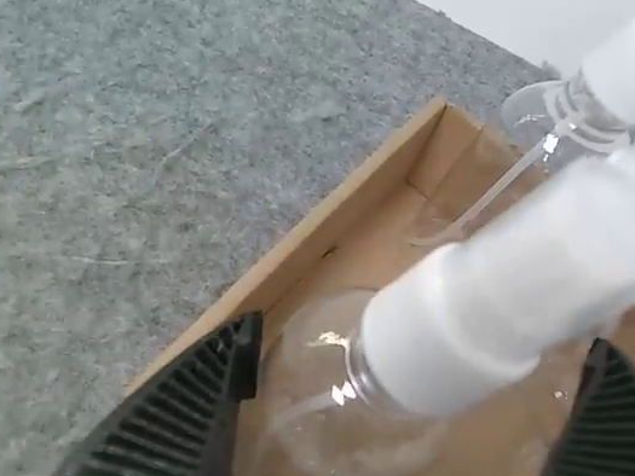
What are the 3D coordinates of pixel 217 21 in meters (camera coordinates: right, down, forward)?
(-0.063, -0.137, 0.343)

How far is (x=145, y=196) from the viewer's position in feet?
0.883

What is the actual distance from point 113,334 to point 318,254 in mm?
99

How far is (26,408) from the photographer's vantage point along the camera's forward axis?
0.211m

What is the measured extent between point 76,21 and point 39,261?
15.3cm

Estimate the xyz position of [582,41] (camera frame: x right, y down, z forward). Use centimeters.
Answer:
(18.6, -13.8, 37.7)

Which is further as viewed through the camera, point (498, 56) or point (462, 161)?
point (498, 56)

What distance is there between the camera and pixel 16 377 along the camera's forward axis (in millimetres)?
215

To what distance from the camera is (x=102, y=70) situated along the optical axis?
0.979 ft

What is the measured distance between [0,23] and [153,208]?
0.458 ft

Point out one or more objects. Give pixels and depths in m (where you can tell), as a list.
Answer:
- box (328, 232): 0.254 m
- clear bottle (335, 413)

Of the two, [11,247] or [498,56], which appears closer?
[11,247]

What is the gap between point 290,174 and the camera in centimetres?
30.0

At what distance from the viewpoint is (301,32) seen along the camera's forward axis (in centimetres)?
36.0

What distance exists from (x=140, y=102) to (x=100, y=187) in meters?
0.059

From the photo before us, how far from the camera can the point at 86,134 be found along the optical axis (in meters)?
0.277

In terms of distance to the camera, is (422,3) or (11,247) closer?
(11,247)

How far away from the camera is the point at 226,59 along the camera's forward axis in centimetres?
32.9
